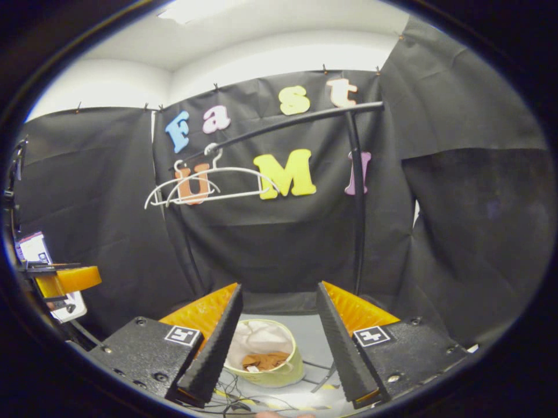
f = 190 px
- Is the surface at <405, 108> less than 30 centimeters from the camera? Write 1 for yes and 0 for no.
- 0
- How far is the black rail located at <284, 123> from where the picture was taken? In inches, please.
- Around 13.9 inches
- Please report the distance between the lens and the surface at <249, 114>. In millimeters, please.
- Around 1119 millimeters
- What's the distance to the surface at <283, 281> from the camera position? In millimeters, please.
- Around 1372 millimeters
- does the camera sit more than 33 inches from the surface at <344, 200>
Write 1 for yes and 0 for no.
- 1
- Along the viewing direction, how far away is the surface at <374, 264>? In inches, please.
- Around 44.3 inches
